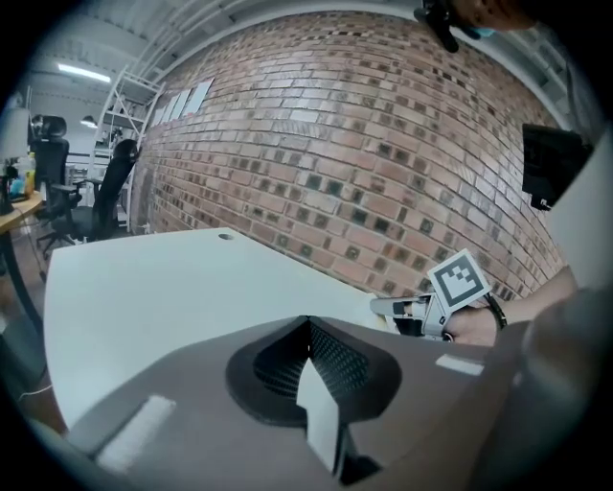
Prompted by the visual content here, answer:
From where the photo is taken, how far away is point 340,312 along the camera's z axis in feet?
1.087

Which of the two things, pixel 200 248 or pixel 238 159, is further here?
pixel 238 159

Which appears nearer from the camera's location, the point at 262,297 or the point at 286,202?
the point at 262,297

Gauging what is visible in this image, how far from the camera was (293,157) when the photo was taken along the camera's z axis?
1.605ft

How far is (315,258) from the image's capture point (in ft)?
1.702

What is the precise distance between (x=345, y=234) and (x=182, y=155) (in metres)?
1.117

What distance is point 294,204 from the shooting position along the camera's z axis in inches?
20.23

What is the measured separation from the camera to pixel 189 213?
71.6 cm

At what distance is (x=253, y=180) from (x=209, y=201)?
0.973 feet

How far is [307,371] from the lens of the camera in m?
0.167

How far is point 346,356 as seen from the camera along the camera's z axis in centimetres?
6.4

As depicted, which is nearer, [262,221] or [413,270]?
[413,270]

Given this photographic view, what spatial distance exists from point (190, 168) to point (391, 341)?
1088mm

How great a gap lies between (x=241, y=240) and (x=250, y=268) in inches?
7.72

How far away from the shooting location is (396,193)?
405mm

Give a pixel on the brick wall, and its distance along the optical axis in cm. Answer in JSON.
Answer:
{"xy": [383, 145], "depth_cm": 39.0}

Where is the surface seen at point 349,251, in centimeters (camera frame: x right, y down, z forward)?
(15.4, 2.8, 47.8)

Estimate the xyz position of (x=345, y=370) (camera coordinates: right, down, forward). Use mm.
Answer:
(23, 70, 63)
